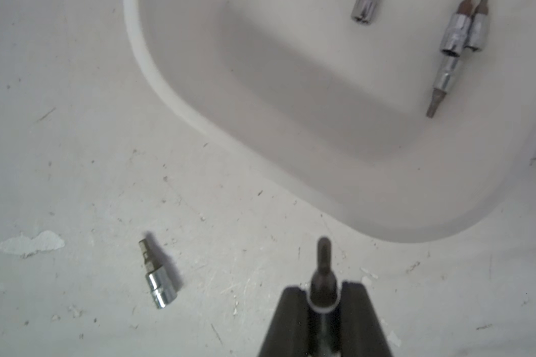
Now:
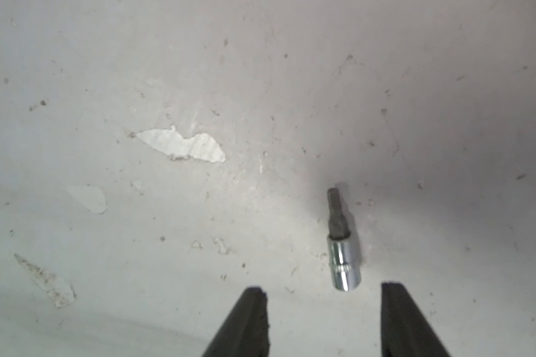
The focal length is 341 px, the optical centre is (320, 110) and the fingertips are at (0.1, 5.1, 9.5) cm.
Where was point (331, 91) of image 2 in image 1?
[128, 176]
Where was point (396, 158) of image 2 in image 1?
[181, 205]
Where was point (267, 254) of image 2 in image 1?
[111, 304]
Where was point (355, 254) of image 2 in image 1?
[169, 280]
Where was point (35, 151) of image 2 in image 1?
out of view
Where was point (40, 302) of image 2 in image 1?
out of view
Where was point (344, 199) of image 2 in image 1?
[153, 244]
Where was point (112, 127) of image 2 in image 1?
out of view
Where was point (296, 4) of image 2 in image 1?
[92, 128]
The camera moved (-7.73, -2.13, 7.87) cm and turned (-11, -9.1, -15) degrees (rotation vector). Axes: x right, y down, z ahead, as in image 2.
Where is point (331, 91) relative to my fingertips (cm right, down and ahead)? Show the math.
In image 1: (128, 176)
Lens distortion: small
Without the rotation = (128, 176) rotated by (11, 9.1, 15) degrees = (193, 67)
Parallax in x = 193 - 331 = -138 px
Pixels from centre = 193 - 320 = -127 px
Depth = (focal length * move right - pixels from centre * move ahead) / parallax = (341 * (-7.73) - (-127) * 7.87) / (-138) = (-2635.93 - (-999.49)) / (-138) = -1636.44 / (-138) = 11.9 cm
Right of the camera = (x - centre x) * depth / focal length = (331 - 320) * 11.9 / 341 = 0.4 cm
Down from the camera = (y - centre y) * depth / focal length = (91 - 110) * 11.9 / 341 = -0.7 cm
From the fingertips = (right, down, depth) - fingertips = (0.4, -0.7, 11.9) - (0.1, 5.1, 9.5) = (0.3, -5.8, 2.4) cm
If I closed now, would that point be between the fingertips? no
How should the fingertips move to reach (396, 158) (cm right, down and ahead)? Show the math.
In image 1: (181, 205)
Lens distortion: small
Without the rotation = (181, 205) rotated by (11, 9.1, 15) degrees = (233, 106)
Parallax in x = 233 - 396 = -163 px
Pixels from centre = 233 - 320 = -87 px
Depth = (focal length * move right - pixels from centre * move ahead) / parallax = (341 * (-7.73) - (-87) * 7.87) / (-163) = (-2635.93 - (-684.69)) / (-163) = -1951.24 / (-163) = 12.0 cm
Right of the camera = (x - centre x) * depth / focal length = (396 - 320) * 12.0 / 341 = 2.7 cm
Down from the camera = (y - centre y) * depth / focal length = (158 - 110) * 12.0 / 341 = 1.7 cm
From the fingertips = (right, down, depth) - fingertips = (2.7, 1.7, 12.0) - (0.1, 5.1, 9.5) = (2.6, -3.4, 2.5) cm
If I closed now, would that point be between the fingertips? no
